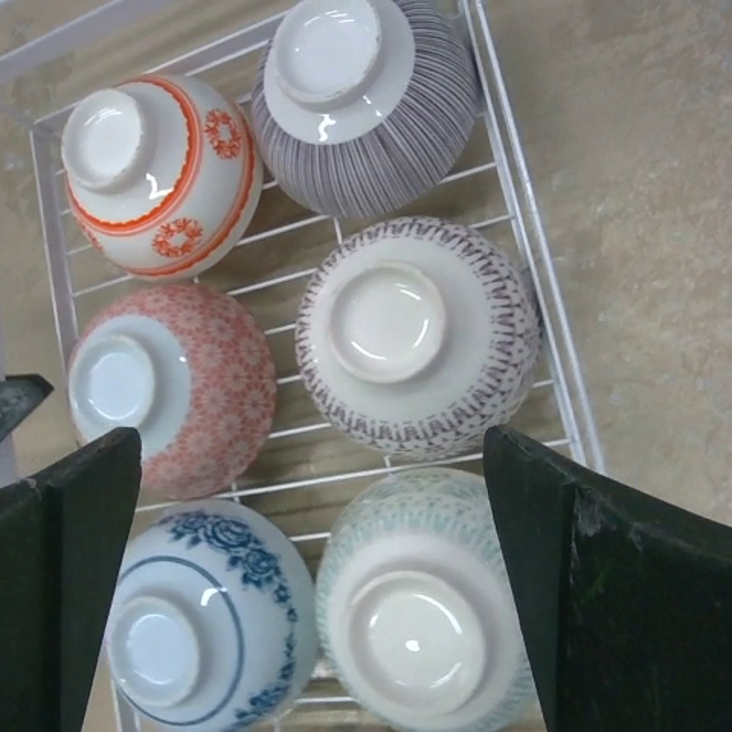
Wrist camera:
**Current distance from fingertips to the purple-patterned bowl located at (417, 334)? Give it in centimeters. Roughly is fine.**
roughly 9 cm

